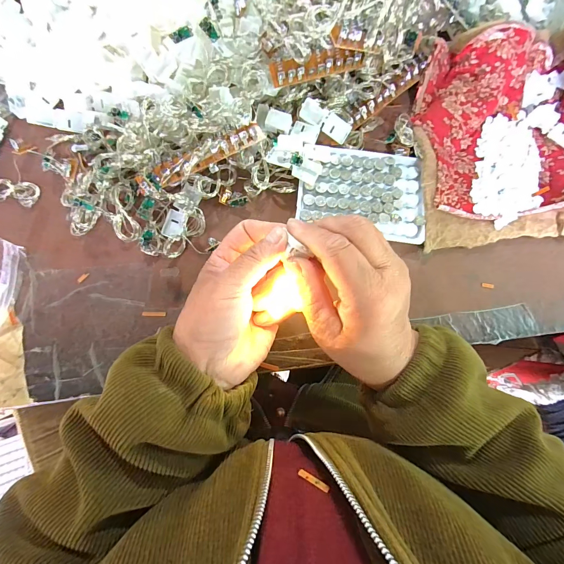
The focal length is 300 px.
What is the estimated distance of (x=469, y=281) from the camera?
0.305 meters

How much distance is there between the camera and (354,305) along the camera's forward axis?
17.6 centimetres

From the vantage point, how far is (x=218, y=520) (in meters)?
0.165

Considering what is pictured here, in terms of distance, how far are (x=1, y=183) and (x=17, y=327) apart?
0.145 metres

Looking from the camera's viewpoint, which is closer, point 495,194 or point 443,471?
point 443,471

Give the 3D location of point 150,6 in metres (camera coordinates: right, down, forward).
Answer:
(-0.127, -0.266, 0.292)

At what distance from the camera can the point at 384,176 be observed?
0.310 metres

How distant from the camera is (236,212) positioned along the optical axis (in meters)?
0.310

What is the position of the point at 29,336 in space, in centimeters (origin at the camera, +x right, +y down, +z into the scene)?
(-23.4, 5.1, 28.0)

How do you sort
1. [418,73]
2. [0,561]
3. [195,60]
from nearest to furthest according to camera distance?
[0,561]
[195,60]
[418,73]

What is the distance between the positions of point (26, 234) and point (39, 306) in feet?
0.246

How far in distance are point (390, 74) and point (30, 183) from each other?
1.262 ft

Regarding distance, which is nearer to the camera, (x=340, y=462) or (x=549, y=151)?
(x=340, y=462)

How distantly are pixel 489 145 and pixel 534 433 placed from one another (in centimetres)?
27.8

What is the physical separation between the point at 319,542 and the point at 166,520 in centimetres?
8.6

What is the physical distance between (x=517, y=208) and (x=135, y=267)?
38.9cm

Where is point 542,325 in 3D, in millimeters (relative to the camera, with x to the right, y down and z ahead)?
(259, 44, 300)

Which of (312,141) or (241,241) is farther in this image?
(312,141)

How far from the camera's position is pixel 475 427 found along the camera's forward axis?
195 mm

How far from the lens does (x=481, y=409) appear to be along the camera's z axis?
0.655 ft

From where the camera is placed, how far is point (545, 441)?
21.8cm

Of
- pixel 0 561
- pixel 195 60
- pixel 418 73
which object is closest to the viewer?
pixel 0 561

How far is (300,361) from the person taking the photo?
28.6 cm
